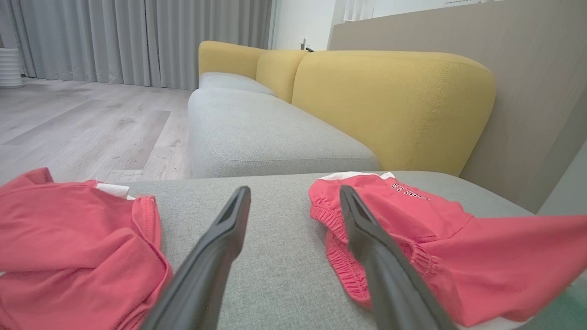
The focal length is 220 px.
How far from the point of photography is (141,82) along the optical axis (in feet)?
9.528

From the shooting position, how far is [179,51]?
2.915 m

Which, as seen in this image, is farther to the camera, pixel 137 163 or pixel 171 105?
pixel 171 105

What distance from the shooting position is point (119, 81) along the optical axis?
9.206ft

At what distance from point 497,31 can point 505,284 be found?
3.051ft

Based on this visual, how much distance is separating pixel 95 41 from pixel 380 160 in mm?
3544

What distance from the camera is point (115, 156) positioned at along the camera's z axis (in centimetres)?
112.0

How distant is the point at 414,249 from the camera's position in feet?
0.690

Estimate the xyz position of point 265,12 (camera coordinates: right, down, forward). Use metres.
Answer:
(-0.386, -2.270, 3.062)

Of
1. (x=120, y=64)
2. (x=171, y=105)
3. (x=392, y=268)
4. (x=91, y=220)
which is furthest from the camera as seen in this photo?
(x=120, y=64)

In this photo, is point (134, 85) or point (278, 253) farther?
point (134, 85)

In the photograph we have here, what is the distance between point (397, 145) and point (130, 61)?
3433 mm

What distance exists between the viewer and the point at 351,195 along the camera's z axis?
99mm

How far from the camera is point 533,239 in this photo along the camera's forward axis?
8.41 inches

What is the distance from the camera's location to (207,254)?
2.65 inches

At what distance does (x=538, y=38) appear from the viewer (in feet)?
2.016

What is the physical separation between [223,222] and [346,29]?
1801 millimetres

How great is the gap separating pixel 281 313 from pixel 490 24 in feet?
3.585

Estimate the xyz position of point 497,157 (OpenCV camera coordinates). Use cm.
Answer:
(69.2, -5.9, 73.6)

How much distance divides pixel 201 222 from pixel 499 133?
3.107 feet

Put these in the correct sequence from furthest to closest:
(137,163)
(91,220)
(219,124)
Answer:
(137,163)
(219,124)
(91,220)

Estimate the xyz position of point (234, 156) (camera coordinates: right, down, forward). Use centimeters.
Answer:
(-14.6, -4.8, 55.7)

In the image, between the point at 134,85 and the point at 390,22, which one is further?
the point at 134,85
